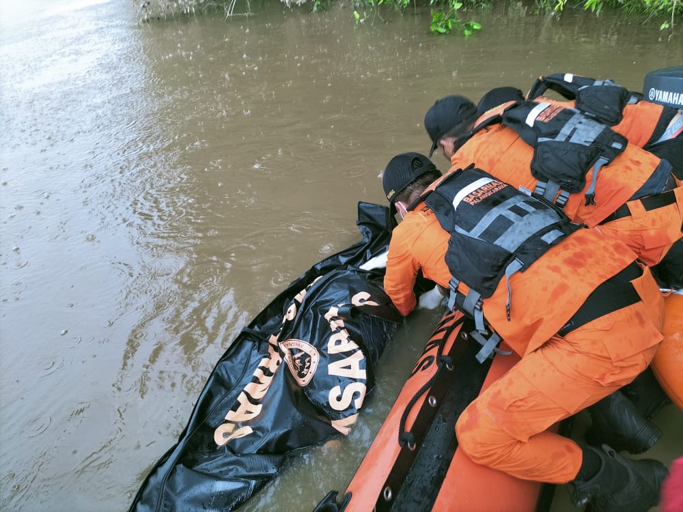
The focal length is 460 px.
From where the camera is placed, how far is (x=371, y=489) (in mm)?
1747

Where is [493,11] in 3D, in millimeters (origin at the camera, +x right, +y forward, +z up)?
(2614, 7859, 4200)

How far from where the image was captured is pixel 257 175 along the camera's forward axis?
4.61 metres

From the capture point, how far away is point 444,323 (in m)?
2.47

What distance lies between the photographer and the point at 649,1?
5.60 m

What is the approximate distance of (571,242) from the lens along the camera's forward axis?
5.72 ft

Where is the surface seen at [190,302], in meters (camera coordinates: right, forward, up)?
(-1.12, 3.37, -0.35)

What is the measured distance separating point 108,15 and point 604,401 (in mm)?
14161

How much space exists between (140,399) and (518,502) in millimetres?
2153

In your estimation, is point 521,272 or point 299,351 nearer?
point 521,272

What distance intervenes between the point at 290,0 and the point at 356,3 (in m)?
1.68

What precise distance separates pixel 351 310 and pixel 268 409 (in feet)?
2.27

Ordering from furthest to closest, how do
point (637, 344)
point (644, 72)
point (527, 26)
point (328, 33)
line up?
point (328, 33) > point (527, 26) > point (644, 72) > point (637, 344)

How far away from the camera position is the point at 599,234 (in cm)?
182

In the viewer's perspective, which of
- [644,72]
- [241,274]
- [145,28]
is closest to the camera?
[241,274]

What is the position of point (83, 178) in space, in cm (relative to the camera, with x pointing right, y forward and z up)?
(-285, 505, 86)

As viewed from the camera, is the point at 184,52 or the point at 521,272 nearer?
the point at 521,272

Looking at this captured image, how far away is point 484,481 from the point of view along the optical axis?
1743mm

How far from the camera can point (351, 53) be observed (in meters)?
7.16

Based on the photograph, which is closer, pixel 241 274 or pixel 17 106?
pixel 241 274

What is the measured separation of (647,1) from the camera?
17.9 feet

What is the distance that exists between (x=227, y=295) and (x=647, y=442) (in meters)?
2.63

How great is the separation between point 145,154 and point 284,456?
4.25 meters
